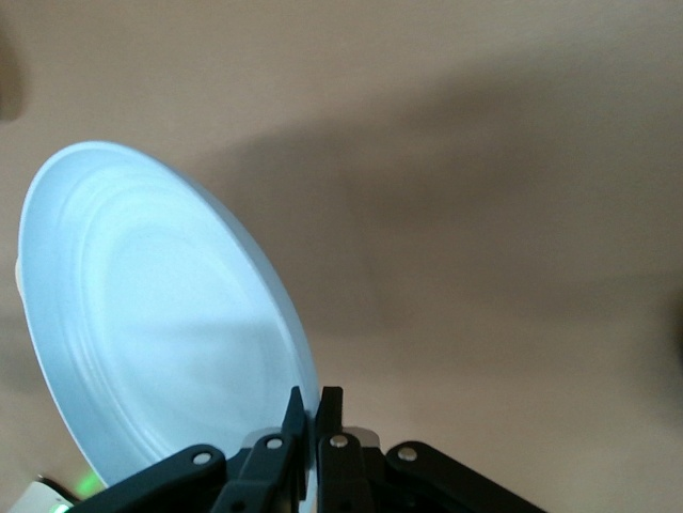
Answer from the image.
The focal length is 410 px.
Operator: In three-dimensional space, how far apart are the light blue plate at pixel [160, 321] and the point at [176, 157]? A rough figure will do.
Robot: 26 centimeters
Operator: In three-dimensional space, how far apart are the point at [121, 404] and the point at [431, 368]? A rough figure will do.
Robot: 28 centimeters
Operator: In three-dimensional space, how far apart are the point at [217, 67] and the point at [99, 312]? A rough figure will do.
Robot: 24 centimeters
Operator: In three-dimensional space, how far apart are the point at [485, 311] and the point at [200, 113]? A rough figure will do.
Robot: 31 centimeters
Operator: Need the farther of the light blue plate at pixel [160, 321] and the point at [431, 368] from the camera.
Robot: the point at [431, 368]
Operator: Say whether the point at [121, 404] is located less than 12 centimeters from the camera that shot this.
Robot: nope
